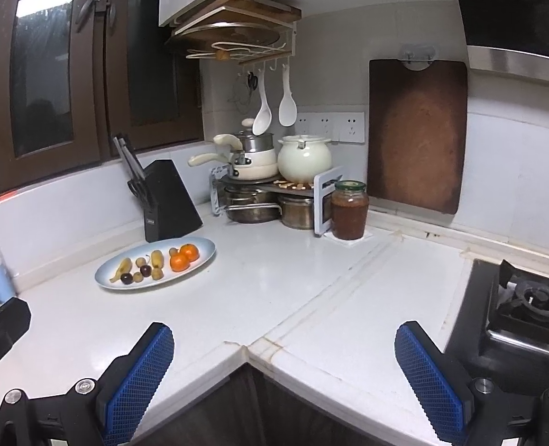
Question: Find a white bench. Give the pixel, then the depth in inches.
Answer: 279,289, 22.3 in

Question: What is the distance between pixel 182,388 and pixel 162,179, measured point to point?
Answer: 22.5 in

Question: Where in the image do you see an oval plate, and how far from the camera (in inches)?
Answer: 203,249, 28.7 in

